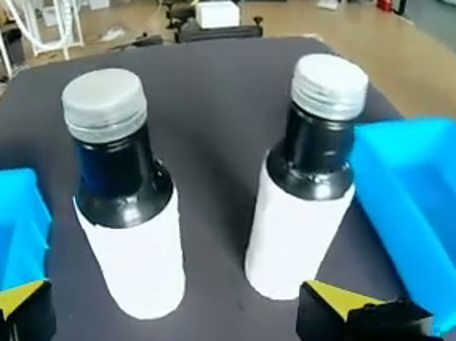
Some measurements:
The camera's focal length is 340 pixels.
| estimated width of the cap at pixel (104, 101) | 4 cm. |
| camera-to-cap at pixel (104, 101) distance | 14 cm. |
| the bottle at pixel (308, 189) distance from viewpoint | 19 cm. |
